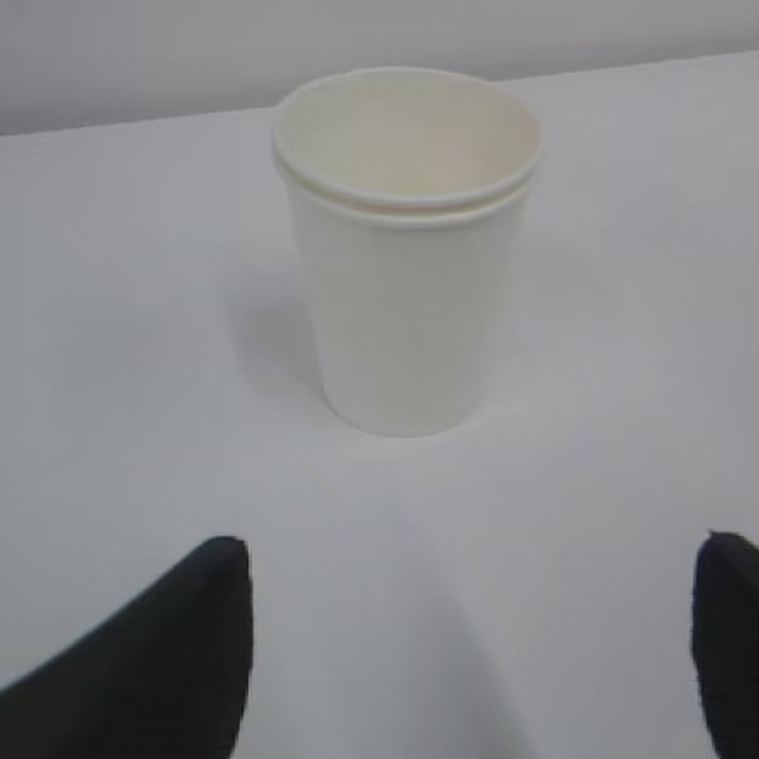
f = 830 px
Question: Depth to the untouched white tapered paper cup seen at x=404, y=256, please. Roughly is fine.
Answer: Its depth is about 20 cm.

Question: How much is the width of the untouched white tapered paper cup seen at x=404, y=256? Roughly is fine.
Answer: Roughly 6 cm.

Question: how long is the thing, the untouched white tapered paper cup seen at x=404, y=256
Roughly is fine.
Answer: That's around 10 cm.

